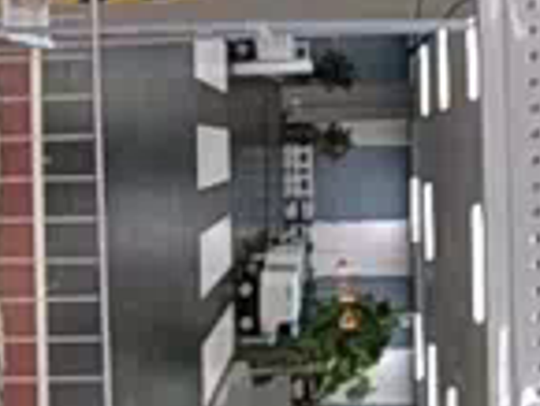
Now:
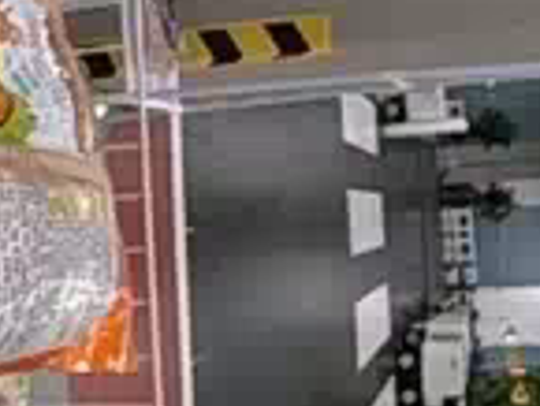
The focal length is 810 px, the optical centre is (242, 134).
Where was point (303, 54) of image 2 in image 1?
out of view
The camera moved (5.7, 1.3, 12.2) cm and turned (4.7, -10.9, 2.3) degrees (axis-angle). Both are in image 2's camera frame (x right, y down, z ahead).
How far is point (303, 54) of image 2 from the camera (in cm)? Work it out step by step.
In image 1: out of view, so can't triangulate
Estimated depth ≈ 207.7 cm
